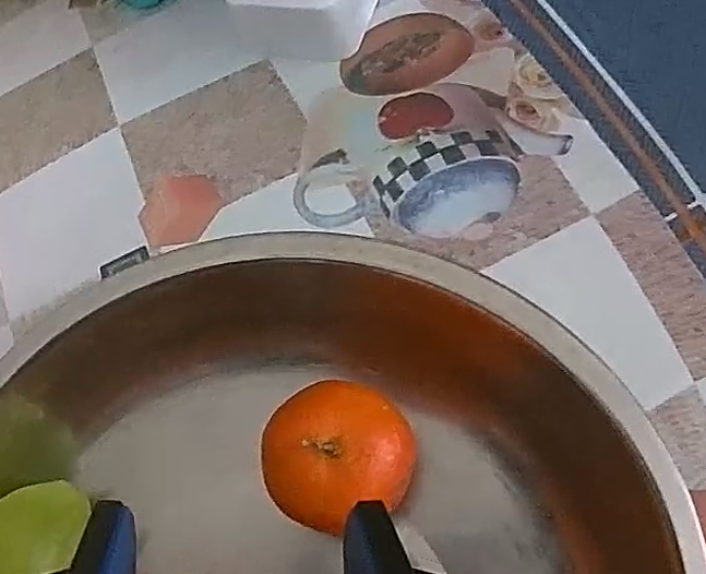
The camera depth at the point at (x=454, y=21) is ten inches.
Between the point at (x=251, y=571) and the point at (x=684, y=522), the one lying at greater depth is the point at (x=251, y=571).
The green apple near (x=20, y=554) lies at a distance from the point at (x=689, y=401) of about eight inches.
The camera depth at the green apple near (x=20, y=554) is six inches.
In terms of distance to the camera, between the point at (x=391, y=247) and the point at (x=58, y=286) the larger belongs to the point at (x=58, y=286).
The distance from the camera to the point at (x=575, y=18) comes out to ten inches.
